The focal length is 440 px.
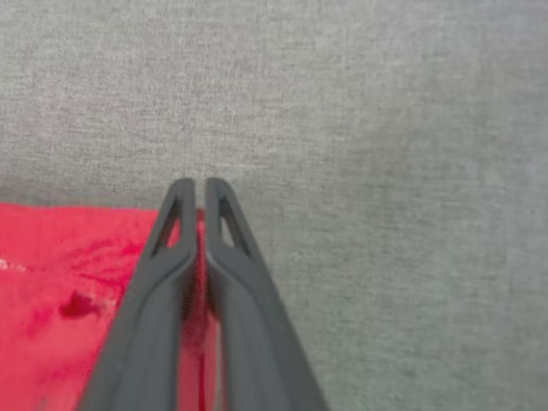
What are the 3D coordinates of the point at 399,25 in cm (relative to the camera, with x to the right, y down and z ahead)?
(4.7, -6.8, 16.7)

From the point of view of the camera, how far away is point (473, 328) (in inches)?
6.09

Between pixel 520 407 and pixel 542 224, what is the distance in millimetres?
58

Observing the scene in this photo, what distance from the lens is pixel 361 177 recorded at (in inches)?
6.28

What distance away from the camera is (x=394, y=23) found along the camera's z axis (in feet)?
0.55

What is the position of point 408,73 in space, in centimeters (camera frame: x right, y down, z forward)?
(4.8, -4.8, 16.5)

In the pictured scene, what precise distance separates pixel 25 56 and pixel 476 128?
7.16 inches

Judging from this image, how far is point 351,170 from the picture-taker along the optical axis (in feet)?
0.53

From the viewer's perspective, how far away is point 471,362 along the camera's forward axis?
154 mm

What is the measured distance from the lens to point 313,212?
0.16 meters

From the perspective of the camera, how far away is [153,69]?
16.7 cm

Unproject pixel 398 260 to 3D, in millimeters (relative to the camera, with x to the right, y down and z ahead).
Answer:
(41, 18, 157)

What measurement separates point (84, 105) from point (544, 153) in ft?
0.55

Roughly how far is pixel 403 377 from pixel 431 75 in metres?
0.10

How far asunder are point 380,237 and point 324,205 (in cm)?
2.1

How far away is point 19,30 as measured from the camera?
17.3 cm

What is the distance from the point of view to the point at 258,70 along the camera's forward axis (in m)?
0.17

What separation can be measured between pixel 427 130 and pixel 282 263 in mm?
69
